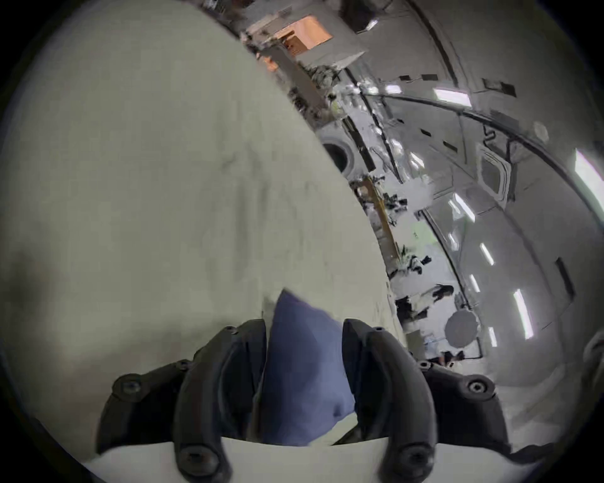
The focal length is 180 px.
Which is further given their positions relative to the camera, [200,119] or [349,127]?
[349,127]

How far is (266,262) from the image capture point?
6.43 inches

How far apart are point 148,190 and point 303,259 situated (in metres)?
0.184

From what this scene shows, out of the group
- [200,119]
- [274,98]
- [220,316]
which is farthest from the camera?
[274,98]

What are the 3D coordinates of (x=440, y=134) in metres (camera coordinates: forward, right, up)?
(5.576, 6.321, 4.933)

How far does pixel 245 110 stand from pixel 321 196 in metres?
0.252

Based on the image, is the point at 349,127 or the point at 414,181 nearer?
the point at 349,127

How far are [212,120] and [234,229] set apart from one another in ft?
0.445

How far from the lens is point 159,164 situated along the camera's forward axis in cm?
9.2

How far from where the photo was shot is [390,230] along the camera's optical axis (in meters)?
2.062

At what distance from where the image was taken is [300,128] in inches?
23.04

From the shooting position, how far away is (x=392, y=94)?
5.007 m

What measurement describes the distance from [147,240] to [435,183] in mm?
8024

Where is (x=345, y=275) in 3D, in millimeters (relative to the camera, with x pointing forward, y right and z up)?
(363, 91, -69)

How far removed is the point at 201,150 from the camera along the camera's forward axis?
13.2 cm

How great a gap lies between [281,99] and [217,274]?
724 mm

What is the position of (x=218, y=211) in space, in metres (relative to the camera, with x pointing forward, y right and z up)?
(0.132, -0.067, 0.024)

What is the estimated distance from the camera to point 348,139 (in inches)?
51.97

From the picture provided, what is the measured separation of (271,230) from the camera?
0.189 meters

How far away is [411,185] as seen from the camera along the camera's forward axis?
6158 millimetres

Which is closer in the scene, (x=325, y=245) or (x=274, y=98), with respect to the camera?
(x=325, y=245)

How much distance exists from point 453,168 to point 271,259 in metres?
8.415

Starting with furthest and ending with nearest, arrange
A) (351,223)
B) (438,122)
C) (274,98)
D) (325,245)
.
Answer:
(438,122) > (351,223) > (274,98) > (325,245)
